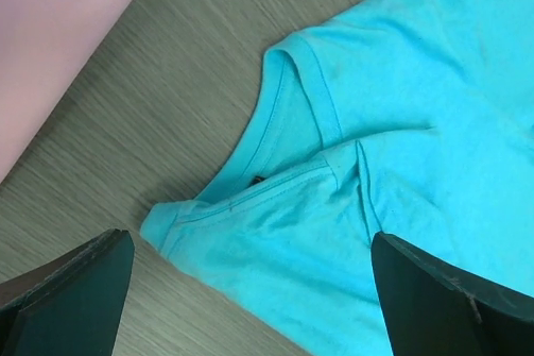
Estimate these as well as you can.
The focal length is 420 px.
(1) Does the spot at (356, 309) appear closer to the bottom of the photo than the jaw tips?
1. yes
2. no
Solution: 1
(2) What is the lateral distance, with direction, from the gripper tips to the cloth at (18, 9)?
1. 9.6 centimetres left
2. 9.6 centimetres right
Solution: 1
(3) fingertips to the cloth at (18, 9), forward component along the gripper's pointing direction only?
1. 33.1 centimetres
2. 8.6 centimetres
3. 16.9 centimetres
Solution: 2
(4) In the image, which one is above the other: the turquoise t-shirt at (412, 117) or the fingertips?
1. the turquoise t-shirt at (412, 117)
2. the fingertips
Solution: 1
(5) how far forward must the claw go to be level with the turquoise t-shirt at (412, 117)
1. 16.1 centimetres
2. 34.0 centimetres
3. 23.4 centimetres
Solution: 1
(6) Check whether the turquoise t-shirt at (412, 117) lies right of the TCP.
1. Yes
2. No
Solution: 1
